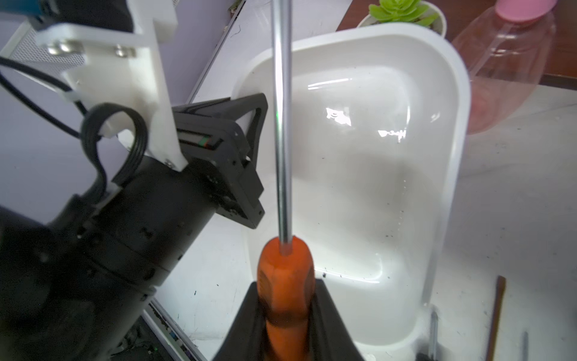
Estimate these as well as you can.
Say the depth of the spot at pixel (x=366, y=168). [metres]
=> approximately 0.202 m
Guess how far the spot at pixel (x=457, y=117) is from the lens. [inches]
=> approximately 4.4 in
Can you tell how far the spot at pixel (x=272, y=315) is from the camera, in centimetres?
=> approximately 6.4 cm
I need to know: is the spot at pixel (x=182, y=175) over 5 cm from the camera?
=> yes
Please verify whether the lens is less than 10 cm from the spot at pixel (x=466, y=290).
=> no
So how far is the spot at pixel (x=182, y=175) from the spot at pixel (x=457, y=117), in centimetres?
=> approximately 16.1 cm
